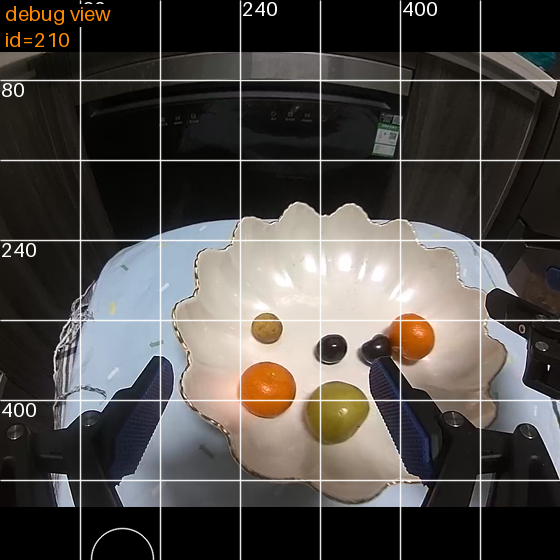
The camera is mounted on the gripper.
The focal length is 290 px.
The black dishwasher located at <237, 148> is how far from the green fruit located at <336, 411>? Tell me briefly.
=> Roughly 44.2 cm in a straight line.
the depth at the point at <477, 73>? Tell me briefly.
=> 33.1 cm or so.
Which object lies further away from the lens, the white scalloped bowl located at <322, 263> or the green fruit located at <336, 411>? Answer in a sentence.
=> The white scalloped bowl sits farther back.
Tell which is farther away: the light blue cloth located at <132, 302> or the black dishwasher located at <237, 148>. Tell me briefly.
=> Probably the black dishwasher.
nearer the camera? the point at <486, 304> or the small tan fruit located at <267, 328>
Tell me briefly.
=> The point at <486, 304>.
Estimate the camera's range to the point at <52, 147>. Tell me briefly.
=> 36.8 cm from the camera.
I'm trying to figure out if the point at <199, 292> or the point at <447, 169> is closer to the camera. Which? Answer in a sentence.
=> The nearer one is the point at <199, 292>.
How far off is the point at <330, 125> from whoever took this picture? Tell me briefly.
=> 44.0 cm or so.
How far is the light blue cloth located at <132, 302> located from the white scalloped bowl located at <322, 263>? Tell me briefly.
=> Best guess: 21.5 cm.
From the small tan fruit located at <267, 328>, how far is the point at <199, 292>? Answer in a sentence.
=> My estimate is 6.7 cm.
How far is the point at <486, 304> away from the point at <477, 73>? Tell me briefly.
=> 48.4 cm or so.
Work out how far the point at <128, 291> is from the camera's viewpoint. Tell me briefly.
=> 30.1 cm from the camera.
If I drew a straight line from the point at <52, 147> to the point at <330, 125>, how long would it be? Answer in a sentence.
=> The distance is about 50.7 cm.
